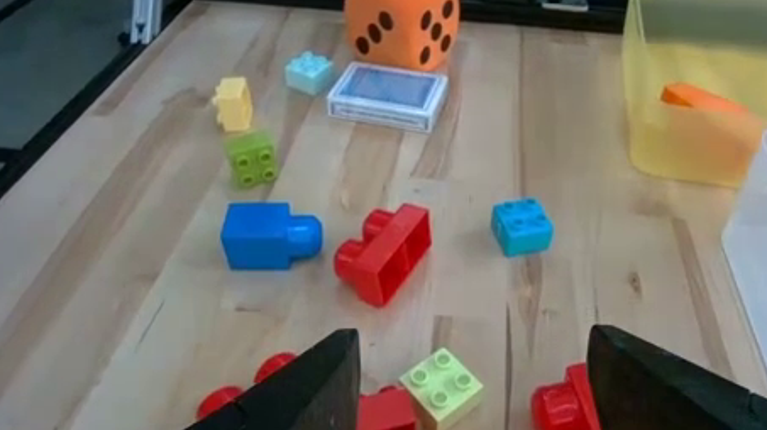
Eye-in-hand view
The forward distance from the fingertips along the gripper's axis to the red block seen at (378, 258) is 20.9 centimeters.
Relative to my fingers, the red block seen at (378, 258) is on my left.
The end effector points straight at the light green block seen at (442, 385) after shifting 0.6 centimeters to the left and 10.1 centimeters down.
